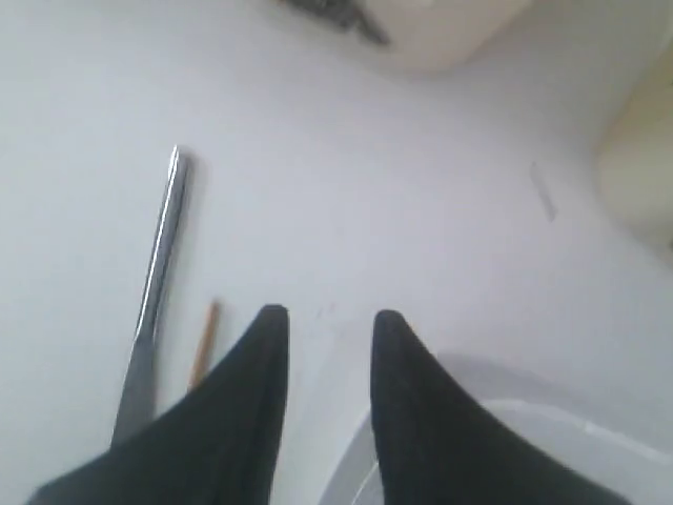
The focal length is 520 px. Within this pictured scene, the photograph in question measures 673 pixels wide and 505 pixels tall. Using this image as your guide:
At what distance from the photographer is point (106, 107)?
1.016ft

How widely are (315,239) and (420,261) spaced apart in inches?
2.49

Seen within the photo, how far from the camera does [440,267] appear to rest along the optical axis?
12.15 inches

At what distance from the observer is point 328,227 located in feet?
1.01

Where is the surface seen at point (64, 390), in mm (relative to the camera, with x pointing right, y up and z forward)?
(-143, -85, 276)

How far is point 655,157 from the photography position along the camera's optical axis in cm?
25.7

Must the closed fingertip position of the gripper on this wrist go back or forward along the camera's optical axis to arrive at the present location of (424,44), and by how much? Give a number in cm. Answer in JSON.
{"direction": "forward", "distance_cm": 11.4}

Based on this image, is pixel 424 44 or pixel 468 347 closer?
pixel 424 44

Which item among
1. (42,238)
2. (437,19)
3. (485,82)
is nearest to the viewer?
(437,19)

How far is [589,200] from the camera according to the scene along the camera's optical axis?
32.5 cm

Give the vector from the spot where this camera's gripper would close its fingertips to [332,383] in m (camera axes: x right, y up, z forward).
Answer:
(-0.001, -0.054, 0.170)

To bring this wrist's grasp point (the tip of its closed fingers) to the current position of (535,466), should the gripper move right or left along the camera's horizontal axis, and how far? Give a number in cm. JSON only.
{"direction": "right", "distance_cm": 2.8}

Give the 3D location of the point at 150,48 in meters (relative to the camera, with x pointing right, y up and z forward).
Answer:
(-0.113, 0.111, 0.321)

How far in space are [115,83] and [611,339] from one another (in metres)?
0.33

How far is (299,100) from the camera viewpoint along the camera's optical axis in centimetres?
32.3

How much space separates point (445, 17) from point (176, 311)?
7.98 inches

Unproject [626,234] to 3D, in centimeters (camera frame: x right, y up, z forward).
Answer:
(17.8, -0.3, 32.0)

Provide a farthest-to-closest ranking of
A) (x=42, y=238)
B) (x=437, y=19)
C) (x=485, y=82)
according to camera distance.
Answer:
(x=485, y=82)
(x=42, y=238)
(x=437, y=19)

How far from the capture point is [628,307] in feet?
1.03

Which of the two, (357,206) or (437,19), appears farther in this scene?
(357,206)

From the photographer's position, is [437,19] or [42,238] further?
[42,238]

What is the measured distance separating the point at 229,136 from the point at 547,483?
278mm

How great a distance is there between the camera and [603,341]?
1.014 ft

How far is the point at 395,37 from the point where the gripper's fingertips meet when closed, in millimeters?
163

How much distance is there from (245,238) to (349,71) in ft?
0.41

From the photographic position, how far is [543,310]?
309 millimetres

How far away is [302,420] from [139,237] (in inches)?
5.40
